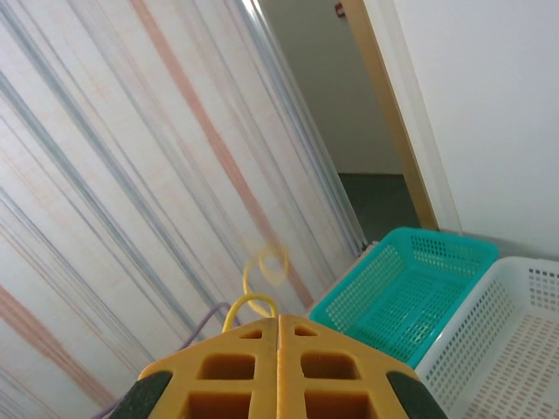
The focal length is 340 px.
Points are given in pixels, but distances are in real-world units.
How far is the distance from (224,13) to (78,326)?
2.478ft

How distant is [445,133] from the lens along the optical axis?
2.444ft

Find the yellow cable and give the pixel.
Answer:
(249, 298)

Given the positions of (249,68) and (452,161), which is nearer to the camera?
(452,161)

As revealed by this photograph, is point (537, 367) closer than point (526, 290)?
Yes

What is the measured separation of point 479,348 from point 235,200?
59.6 centimetres

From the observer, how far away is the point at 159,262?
776mm

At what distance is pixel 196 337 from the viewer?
844 mm

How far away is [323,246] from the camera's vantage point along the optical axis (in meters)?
1.042

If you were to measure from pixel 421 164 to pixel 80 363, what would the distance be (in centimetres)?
88.3

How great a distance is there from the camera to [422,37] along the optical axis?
0.659m

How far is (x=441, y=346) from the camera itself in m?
0.567

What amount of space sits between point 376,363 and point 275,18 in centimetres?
326.2

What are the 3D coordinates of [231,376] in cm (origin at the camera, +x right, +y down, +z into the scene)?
(-1.0, 3.6, 7.4)

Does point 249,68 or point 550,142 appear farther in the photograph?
point 249,68

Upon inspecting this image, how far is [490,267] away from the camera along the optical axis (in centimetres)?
64.9

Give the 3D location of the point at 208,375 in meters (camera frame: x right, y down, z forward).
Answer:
(-0.014, 0.035, 0.071)

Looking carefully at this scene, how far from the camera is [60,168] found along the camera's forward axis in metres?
0.653
